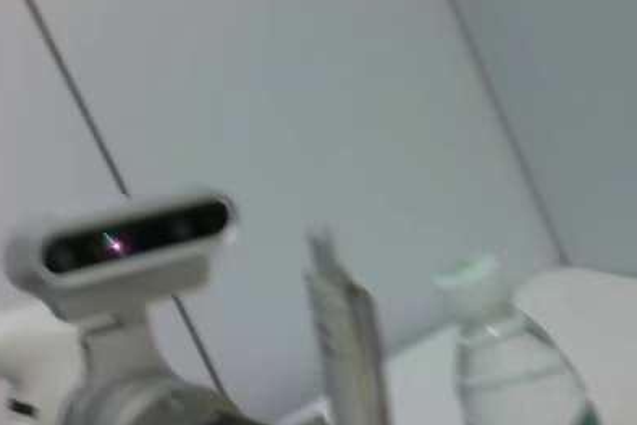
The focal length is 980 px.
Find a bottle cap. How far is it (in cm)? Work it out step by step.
Location: (472, 285)
Endpoints: (445, 301), (503, 272)
Size in the image = √((503 - 445)² + (301 - 272)²) = 65 px
True size ≈ 2.9 cm
Distance from the camera = focal length × true size / size in the image = 980 × 2.9 / 65 = 43.7 cm
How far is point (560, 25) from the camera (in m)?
0.787
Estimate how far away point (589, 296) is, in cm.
86.8
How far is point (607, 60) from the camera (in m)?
0.754
